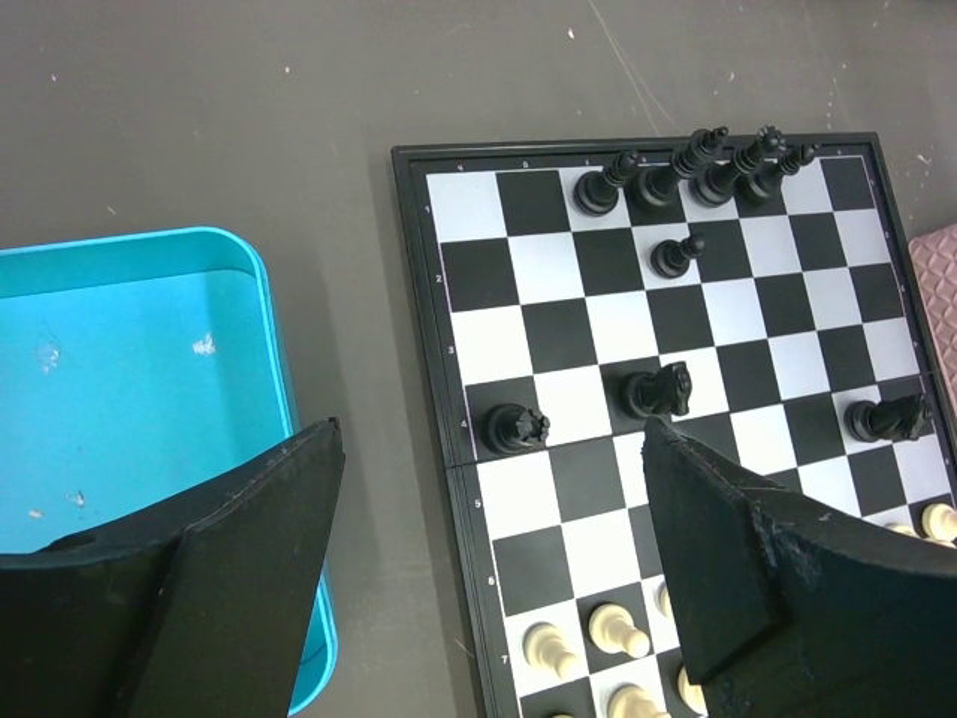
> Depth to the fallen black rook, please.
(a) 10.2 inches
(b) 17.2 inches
a
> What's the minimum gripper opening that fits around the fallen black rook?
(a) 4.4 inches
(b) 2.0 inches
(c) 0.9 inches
c
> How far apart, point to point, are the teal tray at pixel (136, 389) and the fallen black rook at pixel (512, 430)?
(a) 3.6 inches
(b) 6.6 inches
b
